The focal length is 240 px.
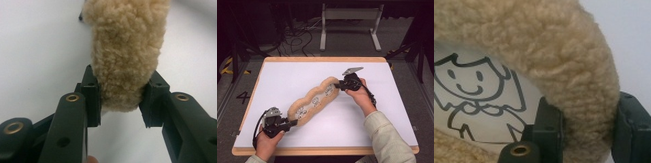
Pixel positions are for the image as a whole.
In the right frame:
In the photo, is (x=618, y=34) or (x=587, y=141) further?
(x=618, y=34)

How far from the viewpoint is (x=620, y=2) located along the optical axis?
25.1 cm

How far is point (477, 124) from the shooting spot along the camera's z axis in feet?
0.34

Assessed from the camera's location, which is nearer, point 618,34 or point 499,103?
point 499,103

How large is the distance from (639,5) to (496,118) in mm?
213

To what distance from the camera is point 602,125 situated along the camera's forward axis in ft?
0.28

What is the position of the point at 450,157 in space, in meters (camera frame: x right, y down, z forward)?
(-0.043, 0.036, 0.115)

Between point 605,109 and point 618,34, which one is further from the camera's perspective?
point 618,34

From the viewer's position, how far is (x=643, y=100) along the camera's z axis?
0.589 ft

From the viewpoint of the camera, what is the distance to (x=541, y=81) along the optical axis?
7.5 cm

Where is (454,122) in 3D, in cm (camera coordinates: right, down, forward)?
(-3.8, 1.8, 10.6)

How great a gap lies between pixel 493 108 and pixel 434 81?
0.92 inches

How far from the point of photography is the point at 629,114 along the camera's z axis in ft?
0.25

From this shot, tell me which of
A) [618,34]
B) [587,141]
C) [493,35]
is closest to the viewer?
[493,35]

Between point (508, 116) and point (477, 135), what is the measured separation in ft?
0.08

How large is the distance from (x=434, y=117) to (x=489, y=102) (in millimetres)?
30

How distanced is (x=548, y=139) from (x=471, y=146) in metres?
0.06

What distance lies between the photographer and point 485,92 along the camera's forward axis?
91mm

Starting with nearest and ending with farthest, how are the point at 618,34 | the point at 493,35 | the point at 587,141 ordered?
the point at 493,35
the point at 587,141
the point at 618,34

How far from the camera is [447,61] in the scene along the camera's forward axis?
84 mm

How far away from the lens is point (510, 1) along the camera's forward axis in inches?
2.47

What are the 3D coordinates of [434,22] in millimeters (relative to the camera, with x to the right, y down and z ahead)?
(-29, -16, 69)
